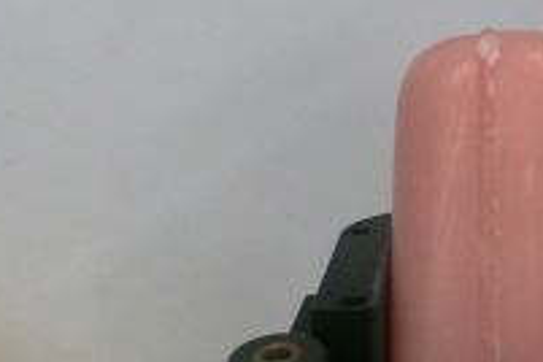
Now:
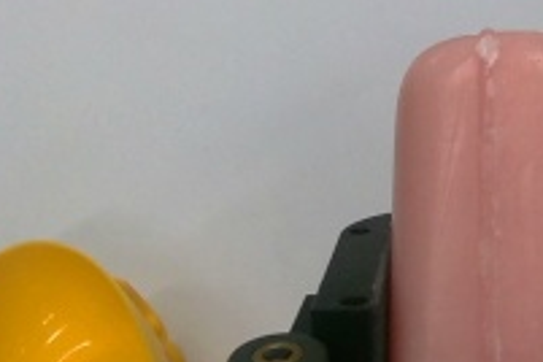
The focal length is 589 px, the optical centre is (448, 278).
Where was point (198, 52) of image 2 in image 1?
out of view
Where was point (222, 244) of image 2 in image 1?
[31, 280]
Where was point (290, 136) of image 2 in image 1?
[113, 142]
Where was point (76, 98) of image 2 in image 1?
out of view
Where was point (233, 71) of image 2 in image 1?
[43, 68]
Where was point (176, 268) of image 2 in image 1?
out of view
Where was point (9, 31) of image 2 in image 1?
out of view
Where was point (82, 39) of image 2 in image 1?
out of view
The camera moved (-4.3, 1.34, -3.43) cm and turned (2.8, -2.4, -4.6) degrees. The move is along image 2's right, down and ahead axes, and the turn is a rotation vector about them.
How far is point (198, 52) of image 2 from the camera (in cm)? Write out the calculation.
In image 1: out of view, so can't triangulate
Depth by eye ≈ 27.7 cm
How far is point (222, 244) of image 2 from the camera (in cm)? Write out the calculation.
In image 1: (31, 280)
Lens distortion: small
With the camera's turn undone = (31, 280) rotated by (-2.8, 2.4, 4.6) degrees = (67, 277)
Parallax in x = 67 - 222 = -155 px
Pixels from centre = 67 - 448 = -381 px
Depth = (focal length * move right - pixels from centre * move ahead) / parallax = (589 * (-4.3) - (-381) * (-3.43)) / (-155) = (-2532.7 - 1306.83) / (-155) = -3839.53 / (-155) = 24.8 cm
